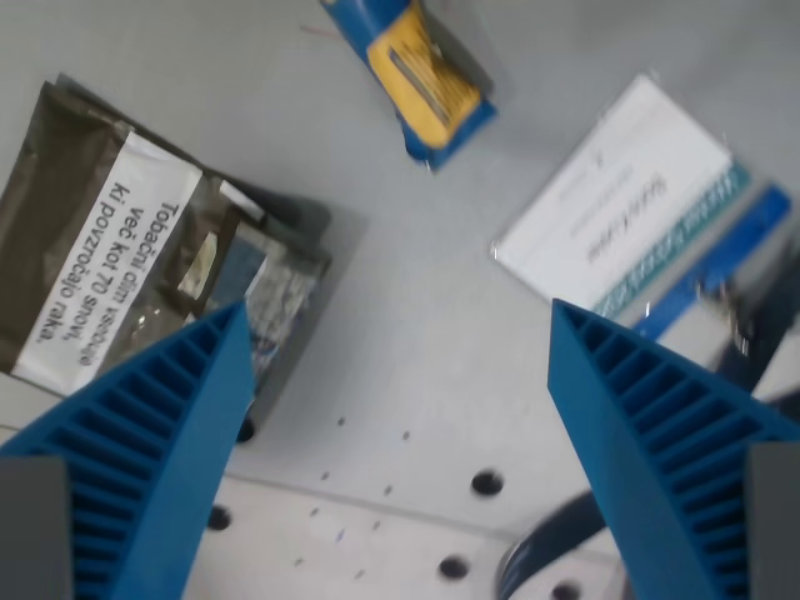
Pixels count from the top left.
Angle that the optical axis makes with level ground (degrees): 67
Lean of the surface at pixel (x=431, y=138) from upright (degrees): 69
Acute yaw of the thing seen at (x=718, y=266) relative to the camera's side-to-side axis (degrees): 53
